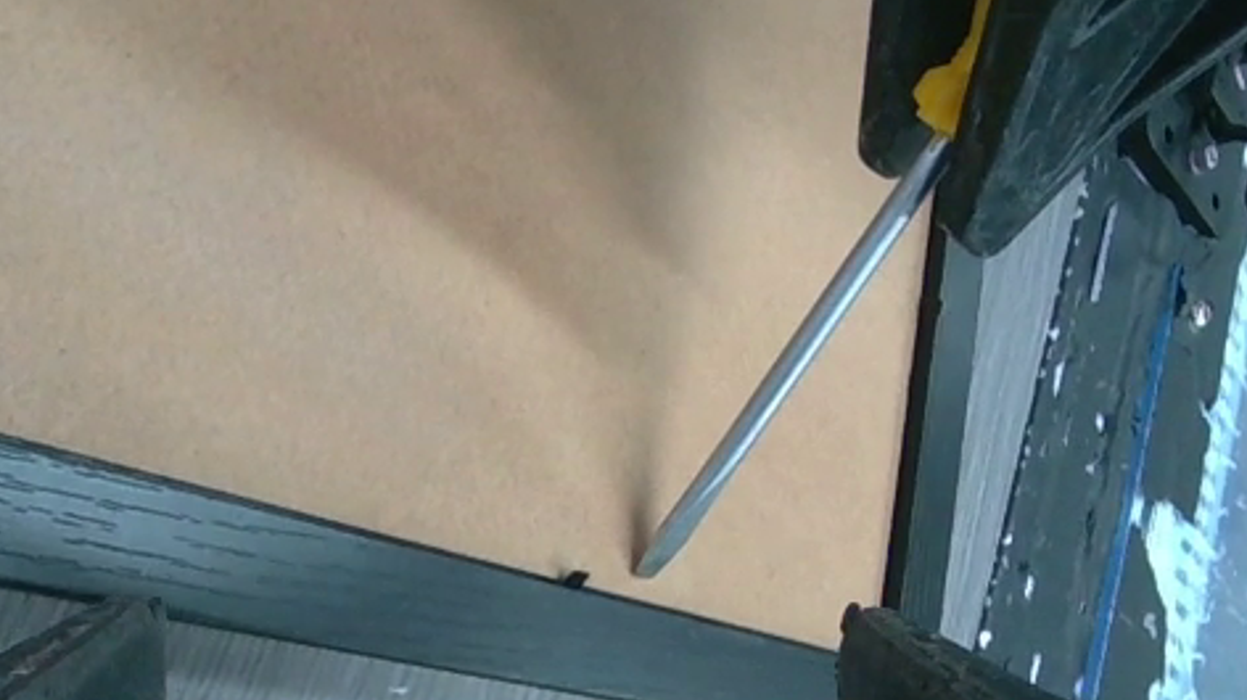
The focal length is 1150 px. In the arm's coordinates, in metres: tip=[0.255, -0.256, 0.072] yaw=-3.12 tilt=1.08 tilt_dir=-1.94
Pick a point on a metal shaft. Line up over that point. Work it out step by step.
Metal shaft: at (910, 191)
Where the gripper would land: (371, 618)
Gap right in the picture ≈ 0.073 m
Gap up in the picture ≈ 0.069 m
Picture right, in the arm's axes = (cos(yaw), sin(yaw)) = (cos(-3.12), sin(-3.12)) = (-1.000, -0.022)
Picture up, in the arm's axes = (-sin(yaw), cos(yaw)) = (0.022, -1.000)
Move = gap right × picture right + gap up × picture up = 0.073 × (-1.000, -0.022) + 0.069 × (0.022, -1.000) = (-0.071, -0.071) m
Goal = tip + move = (0.255, -0.256) + (-0.071, -0.071) = (0.184, -0.327) m
Length of the move = √((-0.071)² + (-0.071)²) = 0.100 m
Lined up before moving (within 0.02 m)? 0.100 ≥ 0.02, so no
